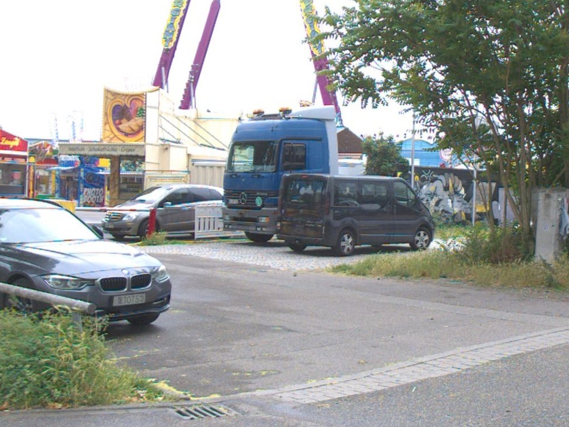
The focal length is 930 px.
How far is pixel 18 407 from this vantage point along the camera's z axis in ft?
23.6

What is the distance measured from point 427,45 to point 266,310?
24.6 feet

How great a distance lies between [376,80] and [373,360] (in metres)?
8.74

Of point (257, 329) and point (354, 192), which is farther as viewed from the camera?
point (354, 192)

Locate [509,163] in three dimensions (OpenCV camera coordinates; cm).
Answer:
(417, -89, 1703)

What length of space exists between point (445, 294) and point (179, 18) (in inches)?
2355

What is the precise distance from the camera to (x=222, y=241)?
2807cm

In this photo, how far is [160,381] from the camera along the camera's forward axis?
8.29 metres

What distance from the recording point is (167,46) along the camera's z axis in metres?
71.6

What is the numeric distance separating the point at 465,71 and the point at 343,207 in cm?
755

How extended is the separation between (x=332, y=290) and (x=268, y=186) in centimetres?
1045

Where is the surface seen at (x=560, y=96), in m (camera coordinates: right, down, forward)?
(5.40, -2.19, 17.94)

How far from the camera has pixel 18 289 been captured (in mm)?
8821

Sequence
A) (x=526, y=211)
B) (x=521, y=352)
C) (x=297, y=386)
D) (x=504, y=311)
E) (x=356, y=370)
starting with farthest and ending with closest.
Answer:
(x=526, y=211)
(x=504, y=311)
(x=521, y=352)
(x=356, y=370)
(x=297, y=386)

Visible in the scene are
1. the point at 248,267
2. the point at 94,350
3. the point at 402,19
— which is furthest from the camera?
the point at 248,267

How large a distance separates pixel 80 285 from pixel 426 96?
9116 mm

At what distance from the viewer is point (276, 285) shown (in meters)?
15.9

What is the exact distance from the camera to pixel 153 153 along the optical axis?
34.1 meters

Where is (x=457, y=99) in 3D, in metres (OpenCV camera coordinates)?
(3.19, -2.00, 16.97)

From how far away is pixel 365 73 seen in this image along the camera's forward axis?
1697 cm

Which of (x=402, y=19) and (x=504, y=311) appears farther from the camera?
(x=402, y=19)

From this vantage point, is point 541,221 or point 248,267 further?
point 248,267

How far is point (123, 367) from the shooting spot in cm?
775
